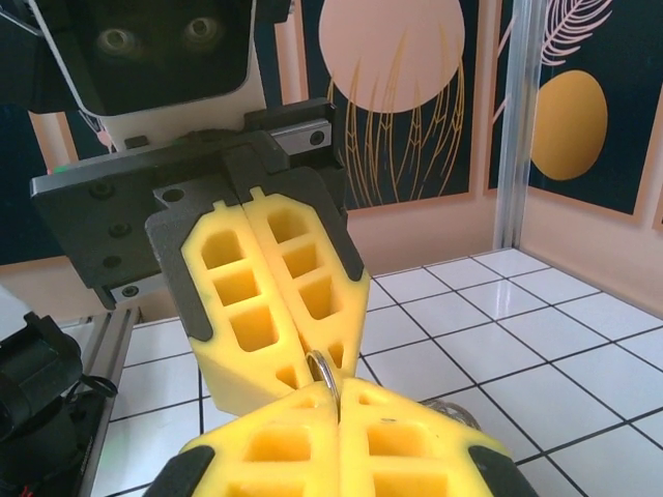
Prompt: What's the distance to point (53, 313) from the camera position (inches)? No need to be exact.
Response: 26 inches

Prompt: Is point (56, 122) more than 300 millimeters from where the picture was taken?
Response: yes

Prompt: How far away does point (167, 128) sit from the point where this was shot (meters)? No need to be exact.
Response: 0.14 meters

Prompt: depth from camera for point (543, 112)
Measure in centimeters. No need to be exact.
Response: 73 centimeters

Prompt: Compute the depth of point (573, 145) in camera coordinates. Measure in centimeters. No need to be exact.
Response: 68 centimeters

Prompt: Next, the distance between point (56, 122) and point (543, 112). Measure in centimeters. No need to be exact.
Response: 78 centimeters

